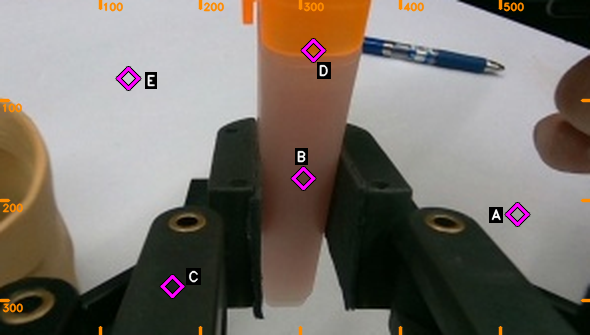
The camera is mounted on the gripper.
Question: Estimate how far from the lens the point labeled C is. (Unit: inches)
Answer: About 2.4 inches

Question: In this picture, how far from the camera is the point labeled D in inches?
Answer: About 3.0 inches

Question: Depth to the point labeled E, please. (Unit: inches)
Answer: About 10.7 inches

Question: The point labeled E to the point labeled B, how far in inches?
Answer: About 8.5 inches

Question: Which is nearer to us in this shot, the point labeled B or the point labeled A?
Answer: The point labeled B

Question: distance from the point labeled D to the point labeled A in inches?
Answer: About 8.2 inches

